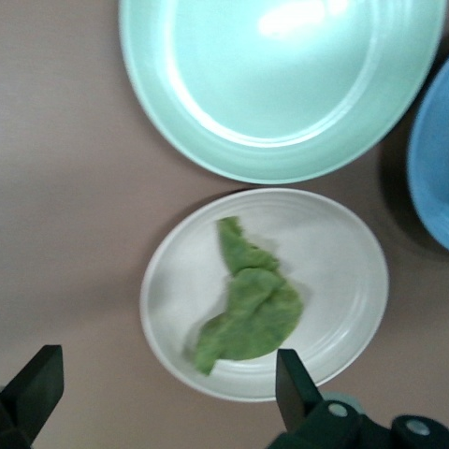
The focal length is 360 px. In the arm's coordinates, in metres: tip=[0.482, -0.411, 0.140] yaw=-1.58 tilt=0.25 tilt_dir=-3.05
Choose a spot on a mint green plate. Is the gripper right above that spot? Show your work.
Mint green plate: pixel (271, 91)
Going straight down, the gripper lands at: (175, 252)
Gap right in the picture ≈ 0.072 m
Gap up in the picture ≈ 0.119 m
Picture right, in the arm's axes = (cos(yaw), sin(yaw)) = (cos(-1.58), sin(-1.58)) = (-0.009, -1.000)
Picture up, in the arm's axes = (-sin(yaw), cos(yaw)) = (1.000, -0.009)
Move = gap right × picture right + gap up × picture up = 0.072 × (-0.009, -1.000) + 0.119 × (1.000, -0.009) = (0.118, -0.073) m
Goal = tip + move = (0.482, -0.411) + (0.118, -0.073) = (0.600, -0.484) m
Length of the move = √(0.118² + (-0.073)²) = 0.139 m
Lined up (within 0.02 m)? 0.139 ≥ 0.02, so no
